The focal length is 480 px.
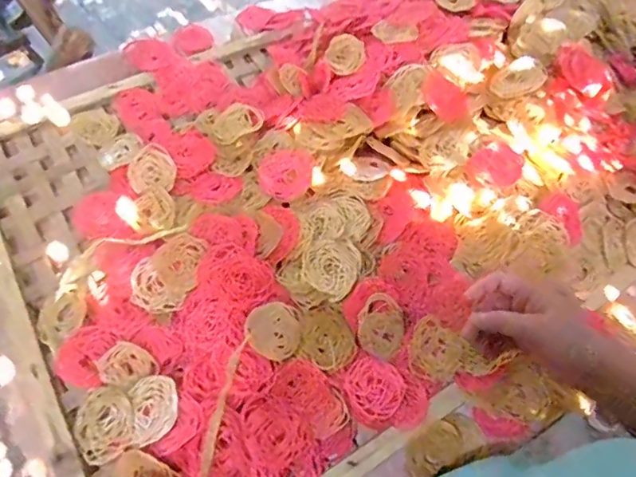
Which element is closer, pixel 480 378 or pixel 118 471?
pixel 118 471

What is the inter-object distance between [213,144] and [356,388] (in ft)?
1.151

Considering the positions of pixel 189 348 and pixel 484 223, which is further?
pixel 484 223

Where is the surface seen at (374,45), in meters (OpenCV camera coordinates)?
(0.078, -0.264, 0.659)

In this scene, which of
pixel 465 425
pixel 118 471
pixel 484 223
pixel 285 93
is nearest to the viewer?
pixel 118 471

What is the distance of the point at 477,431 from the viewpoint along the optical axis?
1.685ft

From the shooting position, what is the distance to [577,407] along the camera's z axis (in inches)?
20.33

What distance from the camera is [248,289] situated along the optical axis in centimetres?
52.1

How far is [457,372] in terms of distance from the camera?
522mm

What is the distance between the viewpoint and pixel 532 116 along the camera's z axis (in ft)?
1.941

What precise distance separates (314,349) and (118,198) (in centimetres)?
31.5

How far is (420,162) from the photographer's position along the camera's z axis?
1.965ft

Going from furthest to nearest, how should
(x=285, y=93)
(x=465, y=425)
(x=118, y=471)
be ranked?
1. (x=285, y=93)
2. (x=465, y=425)
3. (x=118, y=471)

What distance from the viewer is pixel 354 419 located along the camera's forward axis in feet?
1.626

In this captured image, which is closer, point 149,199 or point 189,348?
point 189,348

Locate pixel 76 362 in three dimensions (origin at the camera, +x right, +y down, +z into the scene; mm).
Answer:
(-253, 130, 508)

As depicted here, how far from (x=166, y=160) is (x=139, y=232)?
3.88 inches

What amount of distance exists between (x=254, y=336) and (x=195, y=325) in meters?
0.071

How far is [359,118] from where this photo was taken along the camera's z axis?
1.975 ft

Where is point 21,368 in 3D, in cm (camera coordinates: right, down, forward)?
(-31.2, 13.7, 51.0)

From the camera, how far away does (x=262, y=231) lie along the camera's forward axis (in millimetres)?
557

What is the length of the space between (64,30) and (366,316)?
68.0 centimetres

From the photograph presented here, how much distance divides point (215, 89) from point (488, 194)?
409 mm
